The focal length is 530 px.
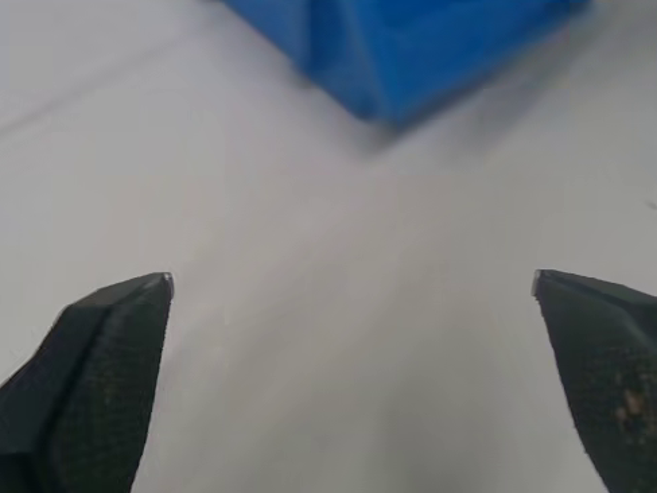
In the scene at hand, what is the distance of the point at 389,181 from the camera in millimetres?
218

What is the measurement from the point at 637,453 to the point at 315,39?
7.60 inches

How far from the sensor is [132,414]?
0.078 m

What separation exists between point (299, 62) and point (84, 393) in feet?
0.648

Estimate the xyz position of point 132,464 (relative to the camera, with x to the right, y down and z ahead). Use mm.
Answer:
(-29, 32, 78)

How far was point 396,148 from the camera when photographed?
0.228 metres

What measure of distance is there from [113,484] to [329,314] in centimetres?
11.1

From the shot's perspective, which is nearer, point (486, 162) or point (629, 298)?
point (629, 298)

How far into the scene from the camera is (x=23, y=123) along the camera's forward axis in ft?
0.741

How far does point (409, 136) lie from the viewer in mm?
233

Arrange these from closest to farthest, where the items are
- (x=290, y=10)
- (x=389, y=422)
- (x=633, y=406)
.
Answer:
(x=633, y=406)
(x=389, y=422)
(x=290, y=10)

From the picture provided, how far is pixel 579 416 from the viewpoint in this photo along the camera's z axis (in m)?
0.088

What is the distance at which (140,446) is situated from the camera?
0.082m

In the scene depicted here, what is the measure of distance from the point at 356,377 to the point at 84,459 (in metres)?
0.105

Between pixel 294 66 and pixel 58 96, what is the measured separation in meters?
0.109

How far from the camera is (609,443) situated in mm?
79

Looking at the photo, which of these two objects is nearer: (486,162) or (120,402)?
(120,402)

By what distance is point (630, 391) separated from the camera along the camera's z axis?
0.243ft

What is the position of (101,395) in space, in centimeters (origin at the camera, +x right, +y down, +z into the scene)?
(-3.0, 1.9, 6.8)

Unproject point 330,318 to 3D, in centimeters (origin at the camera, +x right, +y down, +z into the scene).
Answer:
(0.1, 2.4, 17.6)

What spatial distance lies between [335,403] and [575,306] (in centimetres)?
8.5

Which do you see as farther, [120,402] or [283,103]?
[283,103]

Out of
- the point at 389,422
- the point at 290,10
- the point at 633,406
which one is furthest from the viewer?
the point at 290,10
